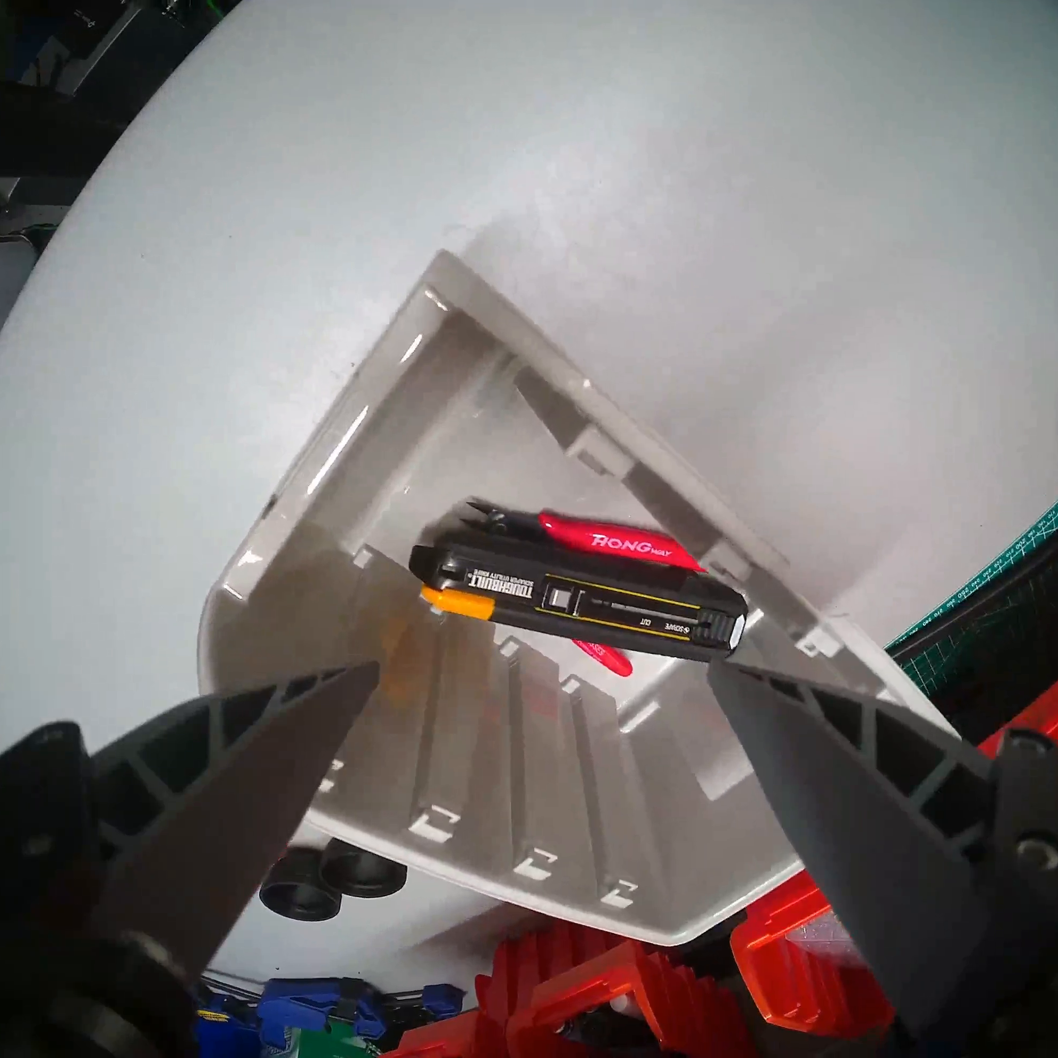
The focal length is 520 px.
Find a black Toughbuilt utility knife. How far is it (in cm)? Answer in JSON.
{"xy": [579, 604], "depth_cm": 23.0}
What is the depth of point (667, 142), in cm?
18.3
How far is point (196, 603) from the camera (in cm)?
25.0
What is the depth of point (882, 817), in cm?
6.2
